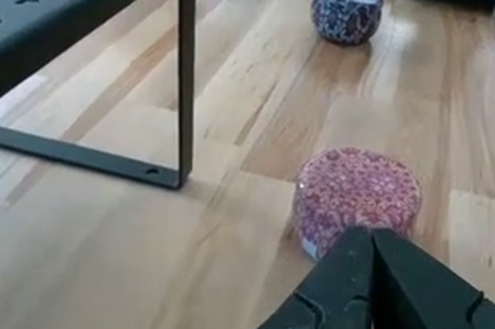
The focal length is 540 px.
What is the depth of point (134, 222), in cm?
28.1
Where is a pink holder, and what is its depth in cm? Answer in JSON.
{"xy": [357, 187], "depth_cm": 26.8}
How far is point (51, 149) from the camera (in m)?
0.31
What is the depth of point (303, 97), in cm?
40.4
